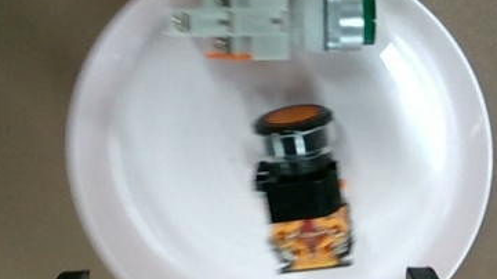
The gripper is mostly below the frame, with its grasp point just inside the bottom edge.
Prompt: How do I reposition the tool tip sideways and up or down so it's aimed at the plate near x=162, y=144? Give it in centimeters.
Response: left: 4.6, then up: 2.0

Prompt: How far off is the plate near x=162, y=144 from whoever took this picture? Give it in centimeters. Digits only.
Response: 25.4

